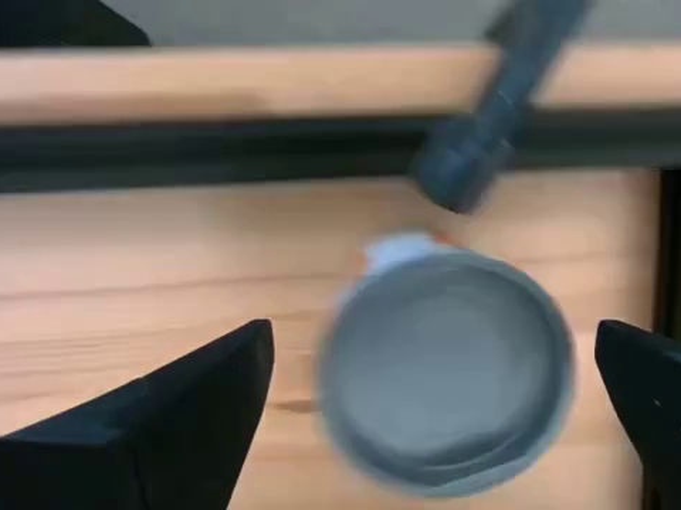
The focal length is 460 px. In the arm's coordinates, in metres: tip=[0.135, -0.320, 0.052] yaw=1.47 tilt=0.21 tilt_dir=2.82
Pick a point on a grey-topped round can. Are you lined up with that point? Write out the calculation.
Grey-topped round can: at (443, 371)
Where the gripper would land: (433, 316)
Error right in the image ≈ 0.004 m
Error up in the image ≈ -0.016 m
Image right, in the arm's axes = (cos(yaw), sin(yaw)) = (cos(1.47), sin(1.47)) = (0.101, 0.995)
Image up, in the arm's axes = (-sin(yaw), cos(yaw)) = (-0.995, 0.101)
Move = error right × image right + error up × image up = 0.004 × (0.101, 0.995) + (-0.016) × (-0.995, 0.101) = (0.016, 0.002) m
Goal = tip + move = (0.135, -0.320) + (0.016, 0.002) = (0.151, -0.318) m
Length of the move = √(0.016² + 0.002²) = 0.016 m
Lined up (within 0.02 m)? 0.016 < 0.02, so yes
